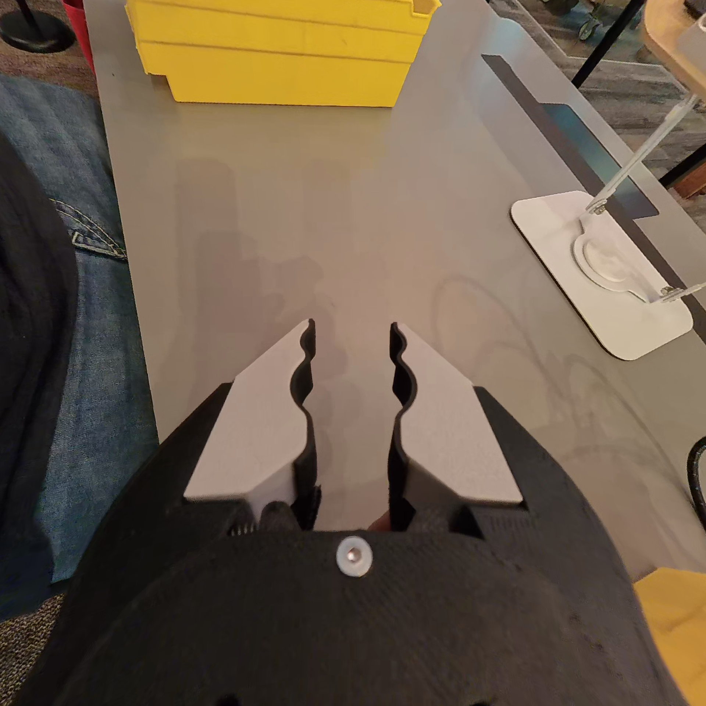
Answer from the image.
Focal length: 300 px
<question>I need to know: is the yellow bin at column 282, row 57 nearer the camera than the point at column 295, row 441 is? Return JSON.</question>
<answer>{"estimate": false}</answer>
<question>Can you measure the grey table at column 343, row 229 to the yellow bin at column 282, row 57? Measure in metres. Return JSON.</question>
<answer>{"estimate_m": 0.186}</answer>
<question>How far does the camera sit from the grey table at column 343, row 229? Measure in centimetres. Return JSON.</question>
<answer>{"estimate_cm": 29.9}</answer>
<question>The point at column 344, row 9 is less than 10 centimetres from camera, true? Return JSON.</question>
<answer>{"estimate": false}</answer>
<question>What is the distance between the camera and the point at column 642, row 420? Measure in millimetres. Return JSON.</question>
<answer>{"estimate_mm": 291}</answer>
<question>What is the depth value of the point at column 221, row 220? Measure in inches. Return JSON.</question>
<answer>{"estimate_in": 10.6}</answer>
